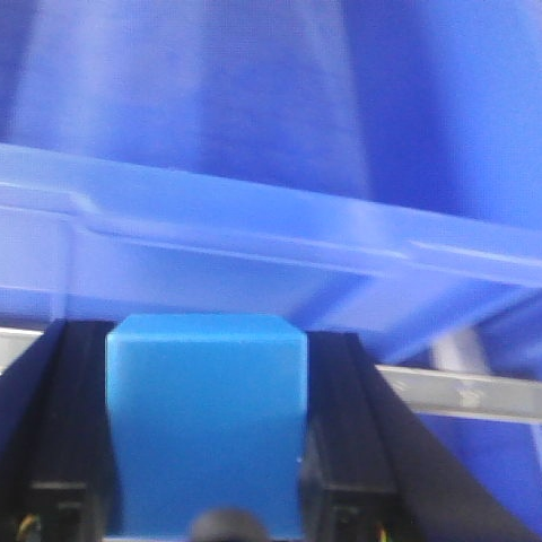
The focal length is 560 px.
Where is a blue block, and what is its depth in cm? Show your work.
Location: (207, 388)
Edge pixels: (112, 426), (304, 426)
Span in pixels = 304 - 112 = 192 px
Actual span ≈ 3.2 cm
Distance from the camera = focal length · actual span / span in pixels = 560 · 3.2 / 192 = 9.3 cm
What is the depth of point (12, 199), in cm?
18.2
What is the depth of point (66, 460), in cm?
8.1
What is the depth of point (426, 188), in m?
0.371
